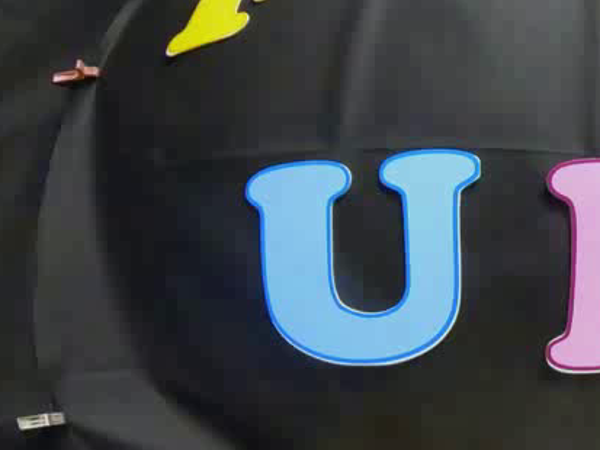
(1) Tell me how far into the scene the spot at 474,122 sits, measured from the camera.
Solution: About 58.0 centimeters
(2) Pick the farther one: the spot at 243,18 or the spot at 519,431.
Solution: The spot at 243,18
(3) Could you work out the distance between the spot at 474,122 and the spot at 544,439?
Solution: About 51.4 centimeters
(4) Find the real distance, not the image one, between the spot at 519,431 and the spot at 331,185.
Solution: About 48.1 centimeters
